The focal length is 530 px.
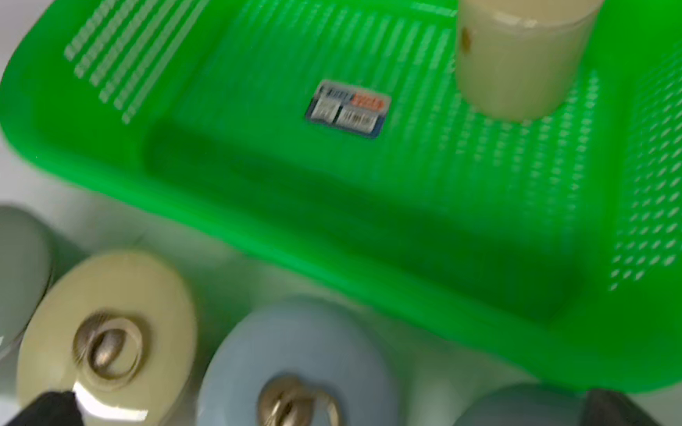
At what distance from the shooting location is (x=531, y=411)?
0.206 m

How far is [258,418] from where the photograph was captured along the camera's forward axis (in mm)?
208

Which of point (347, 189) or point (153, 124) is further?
point (153, 124)

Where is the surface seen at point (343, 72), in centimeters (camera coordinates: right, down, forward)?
(0.2, -9.8, 37.9)

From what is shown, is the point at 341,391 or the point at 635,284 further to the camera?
the point at 635,284

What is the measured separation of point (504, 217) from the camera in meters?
0.326

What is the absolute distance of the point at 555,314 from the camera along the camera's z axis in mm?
301

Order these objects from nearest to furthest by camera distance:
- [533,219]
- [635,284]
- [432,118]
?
[635,284], [533,219], [432,118]

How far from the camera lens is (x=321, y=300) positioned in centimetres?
23.3

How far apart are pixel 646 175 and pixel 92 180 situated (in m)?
0.286

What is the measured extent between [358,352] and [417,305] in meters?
0.029

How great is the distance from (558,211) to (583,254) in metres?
0.026

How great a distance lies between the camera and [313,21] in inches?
15.87

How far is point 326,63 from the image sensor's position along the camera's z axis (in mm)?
384

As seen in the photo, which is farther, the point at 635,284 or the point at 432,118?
the point at 432,118

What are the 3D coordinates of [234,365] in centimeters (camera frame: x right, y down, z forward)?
(-4.2, 5.4, 21.9)

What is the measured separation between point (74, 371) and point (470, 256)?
211 mm

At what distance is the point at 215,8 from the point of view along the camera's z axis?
1.331 feet

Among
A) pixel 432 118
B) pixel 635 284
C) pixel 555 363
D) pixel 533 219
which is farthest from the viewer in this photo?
pixel 432 118

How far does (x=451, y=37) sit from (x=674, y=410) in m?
0.246

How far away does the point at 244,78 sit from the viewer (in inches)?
15.25

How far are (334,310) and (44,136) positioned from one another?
18.1 centimetres

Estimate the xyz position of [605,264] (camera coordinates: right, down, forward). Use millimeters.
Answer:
(144, 24, 300)
